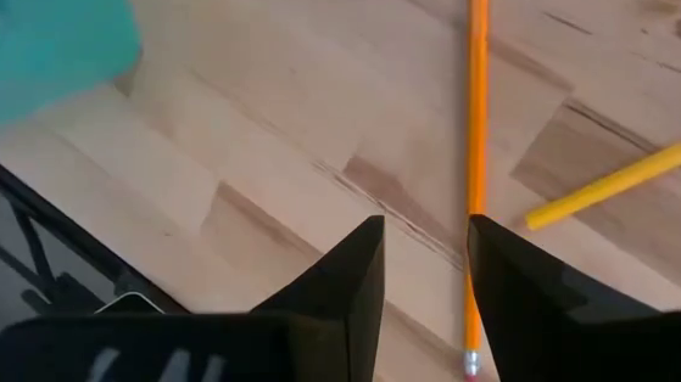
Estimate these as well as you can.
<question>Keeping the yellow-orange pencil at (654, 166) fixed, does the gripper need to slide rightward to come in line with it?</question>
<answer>Yes</answer>
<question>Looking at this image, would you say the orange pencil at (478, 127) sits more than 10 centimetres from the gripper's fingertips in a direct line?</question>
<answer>No</answer>
